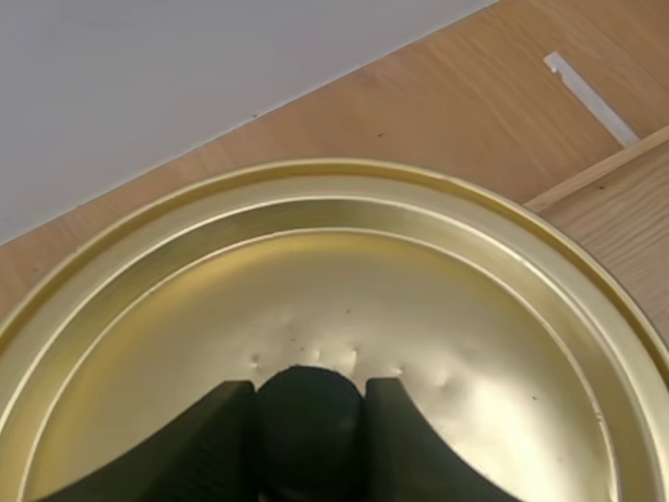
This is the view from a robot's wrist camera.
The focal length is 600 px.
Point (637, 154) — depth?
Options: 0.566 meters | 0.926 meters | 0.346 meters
0.346 meters
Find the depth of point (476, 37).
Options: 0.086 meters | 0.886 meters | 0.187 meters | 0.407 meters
0.407 meters
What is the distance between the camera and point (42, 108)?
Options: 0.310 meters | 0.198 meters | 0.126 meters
0.310 meters
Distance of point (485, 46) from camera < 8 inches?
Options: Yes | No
No
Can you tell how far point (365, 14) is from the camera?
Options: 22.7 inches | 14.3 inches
14.3 inches
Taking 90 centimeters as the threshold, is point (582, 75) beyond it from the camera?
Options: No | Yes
No
